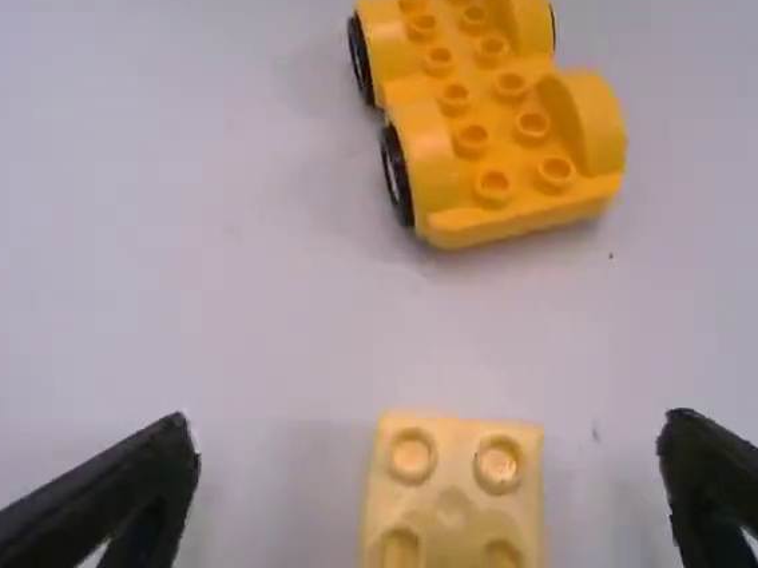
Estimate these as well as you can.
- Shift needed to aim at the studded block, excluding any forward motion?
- 3 millimeters right, then 7 millimeters down
